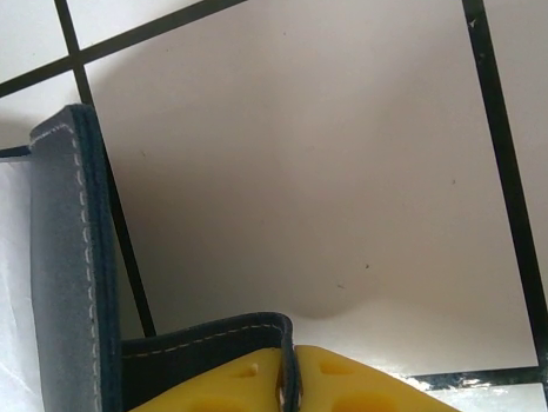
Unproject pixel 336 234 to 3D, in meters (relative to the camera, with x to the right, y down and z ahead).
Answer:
(0.015, 0.007, 0.111)

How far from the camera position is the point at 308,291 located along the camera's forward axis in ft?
0.381

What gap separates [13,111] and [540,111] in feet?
0.458

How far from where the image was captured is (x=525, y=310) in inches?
3.94

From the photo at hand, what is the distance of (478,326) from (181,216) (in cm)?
7.8

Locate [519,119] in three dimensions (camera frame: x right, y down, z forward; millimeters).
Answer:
(51, -18, 95)

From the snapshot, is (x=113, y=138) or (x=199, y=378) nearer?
(x=199, y=378)

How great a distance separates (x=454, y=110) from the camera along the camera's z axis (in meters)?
0.099

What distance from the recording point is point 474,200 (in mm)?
100

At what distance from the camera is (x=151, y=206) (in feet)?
0.417

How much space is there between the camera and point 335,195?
0.110 m

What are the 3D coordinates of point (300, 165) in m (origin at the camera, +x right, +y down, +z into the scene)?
(0.006, -0.010, 0.112)

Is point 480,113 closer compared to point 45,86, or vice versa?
point 480,113

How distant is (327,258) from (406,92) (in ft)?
0.140

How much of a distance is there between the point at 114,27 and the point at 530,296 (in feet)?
0.396

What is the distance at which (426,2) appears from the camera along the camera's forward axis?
0.320 feet

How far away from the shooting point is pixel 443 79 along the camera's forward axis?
99 millimetres

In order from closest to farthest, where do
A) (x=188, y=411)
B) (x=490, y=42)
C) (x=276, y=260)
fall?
(x=188, y=411), (x=490, y=42), (x=276, y=260)

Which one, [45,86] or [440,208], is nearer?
[440,208]

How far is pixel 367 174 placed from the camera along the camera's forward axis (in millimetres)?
107

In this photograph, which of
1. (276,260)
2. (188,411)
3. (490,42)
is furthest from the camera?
(276,260)

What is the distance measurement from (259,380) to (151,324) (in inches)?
2.56
